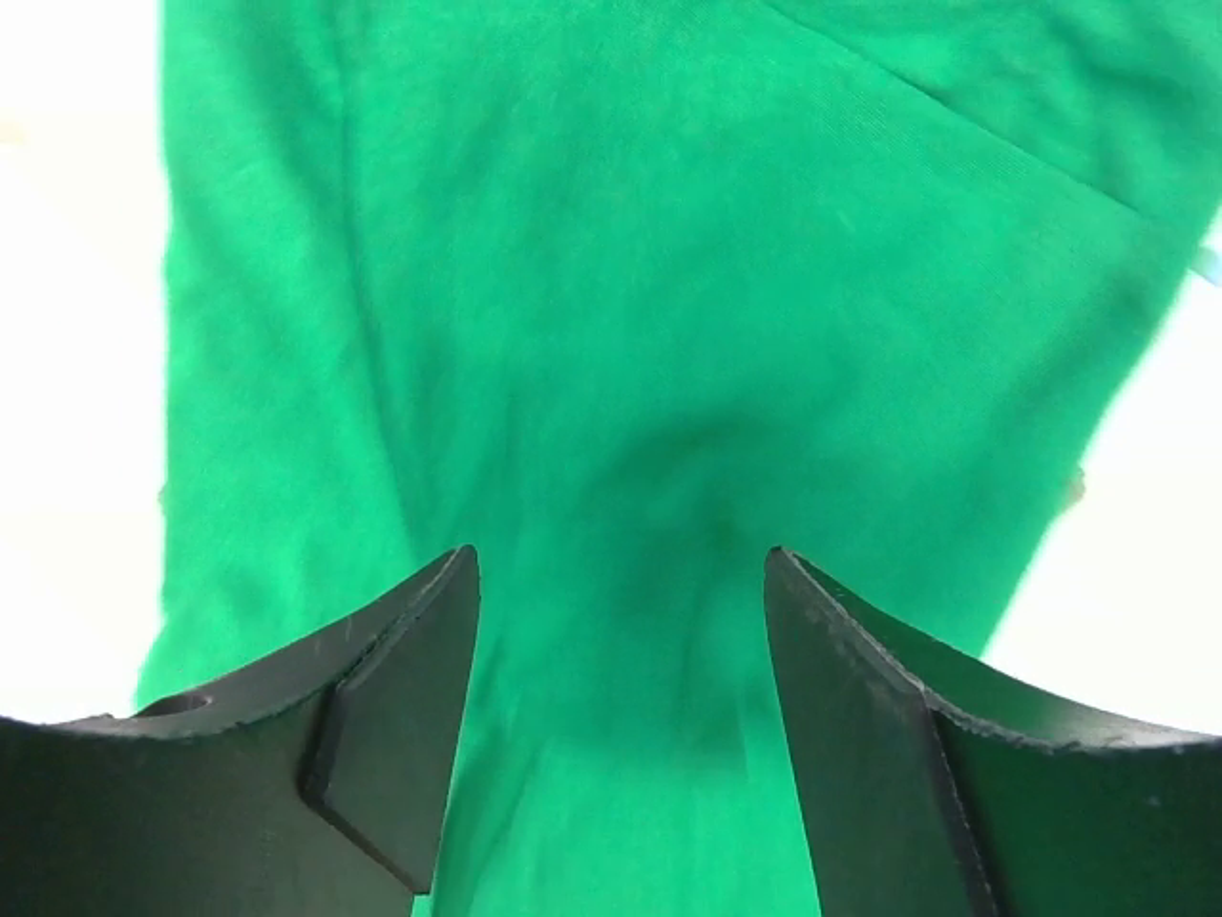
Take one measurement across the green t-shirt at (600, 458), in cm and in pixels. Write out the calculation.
Actual size ~ 23.5 cm
Endpoints: (168, 458), (1075, 458)
Size in pixels = 1075 - 168 = 907 px
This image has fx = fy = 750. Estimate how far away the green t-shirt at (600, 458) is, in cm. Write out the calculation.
Depth = focal length * actual size / size in pixels = 750 * 23.5 / 907 = 19.4 cm
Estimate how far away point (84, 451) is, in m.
0.207
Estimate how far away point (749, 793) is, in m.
0.212
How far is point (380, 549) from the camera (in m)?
0.203
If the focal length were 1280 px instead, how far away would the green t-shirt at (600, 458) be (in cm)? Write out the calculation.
Depth = focal length * actual size / size in pixels = 1280 * 23.5 / 907 = 33.2 cm
